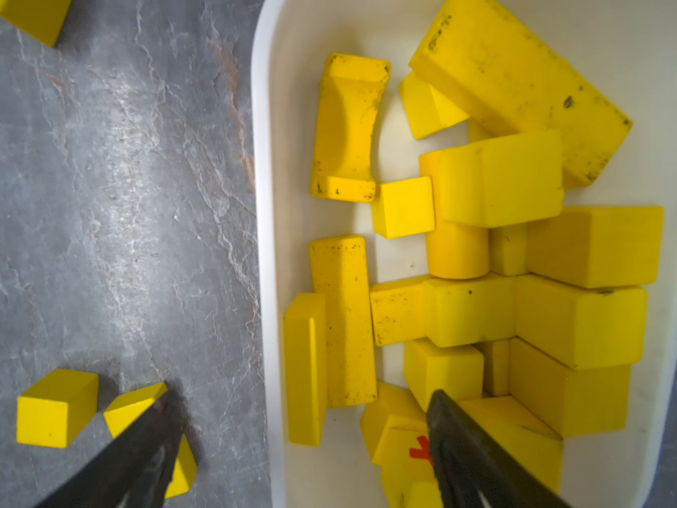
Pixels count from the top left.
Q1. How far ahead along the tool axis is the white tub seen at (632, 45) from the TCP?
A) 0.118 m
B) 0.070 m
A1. B

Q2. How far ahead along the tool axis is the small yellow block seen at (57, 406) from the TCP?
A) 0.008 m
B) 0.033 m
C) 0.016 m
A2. B

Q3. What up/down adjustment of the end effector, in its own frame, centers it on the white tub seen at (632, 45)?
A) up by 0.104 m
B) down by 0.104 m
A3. A

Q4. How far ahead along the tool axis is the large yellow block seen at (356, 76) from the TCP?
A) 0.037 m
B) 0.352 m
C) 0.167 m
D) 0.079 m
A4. D

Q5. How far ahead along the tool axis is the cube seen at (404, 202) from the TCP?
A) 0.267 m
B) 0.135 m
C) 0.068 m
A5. C

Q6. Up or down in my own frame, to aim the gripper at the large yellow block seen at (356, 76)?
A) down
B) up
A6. B

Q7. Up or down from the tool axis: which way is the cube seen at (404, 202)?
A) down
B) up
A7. B

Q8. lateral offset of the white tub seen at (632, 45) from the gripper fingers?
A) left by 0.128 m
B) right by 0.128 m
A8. B

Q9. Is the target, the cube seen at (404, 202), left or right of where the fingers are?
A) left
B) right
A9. B

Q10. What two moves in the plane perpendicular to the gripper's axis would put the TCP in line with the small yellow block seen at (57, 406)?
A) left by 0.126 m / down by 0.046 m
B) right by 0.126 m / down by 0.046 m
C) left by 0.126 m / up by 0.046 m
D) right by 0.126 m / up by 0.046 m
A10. A

